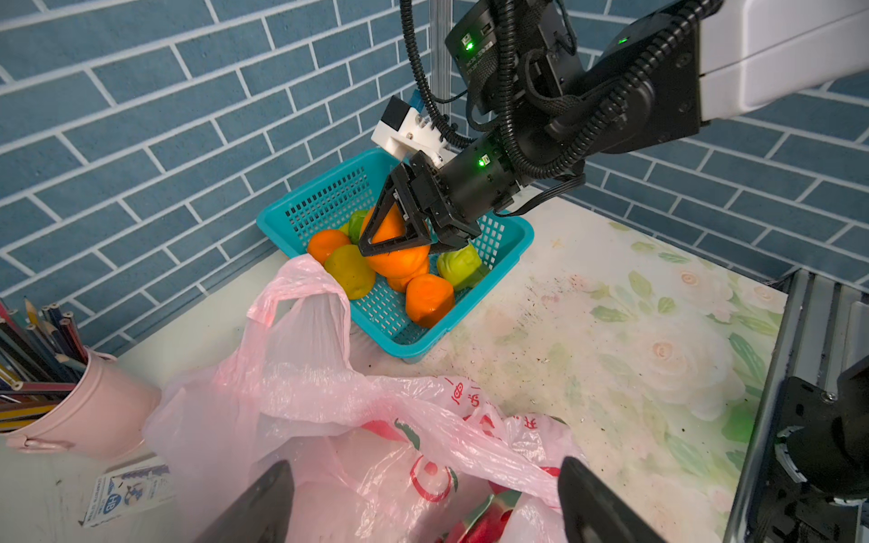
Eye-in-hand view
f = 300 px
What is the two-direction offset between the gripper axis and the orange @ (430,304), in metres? The alignment correction needed for the orange @ (430,304) in gripper coordinates is 0.014 m to the right and 0.113 m down.
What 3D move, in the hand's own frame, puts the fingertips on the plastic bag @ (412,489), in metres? The TCP reaches the plastic bag @ (412,489) after a tool-frame translation of 0.009 m to the left, 0.244 m down and 0.153 m forward.
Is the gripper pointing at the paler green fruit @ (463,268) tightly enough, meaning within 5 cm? No
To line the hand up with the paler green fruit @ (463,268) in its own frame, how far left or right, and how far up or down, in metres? It's 0.065 m to the right and 0.082 m down in the gripper's frame.
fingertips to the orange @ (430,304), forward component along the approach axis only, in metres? The orange @ (430,304) is 0.316 m ahead.
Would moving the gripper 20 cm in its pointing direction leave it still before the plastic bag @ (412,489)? No
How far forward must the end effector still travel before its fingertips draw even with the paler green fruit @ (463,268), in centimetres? Close to 36.1 cm.
